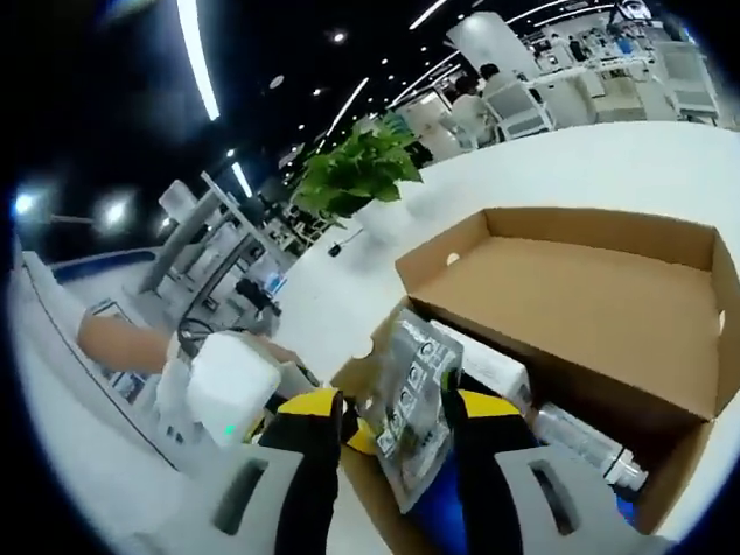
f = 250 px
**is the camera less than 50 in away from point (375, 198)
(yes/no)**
yes

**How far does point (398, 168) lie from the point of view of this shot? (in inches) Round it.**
about 23 in

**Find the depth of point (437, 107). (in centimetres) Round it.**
about 434 cm

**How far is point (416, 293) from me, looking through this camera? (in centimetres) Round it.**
about 26 cm

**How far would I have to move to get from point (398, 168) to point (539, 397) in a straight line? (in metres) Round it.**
about 0.58 m

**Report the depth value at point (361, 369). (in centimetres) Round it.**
about 25 cm

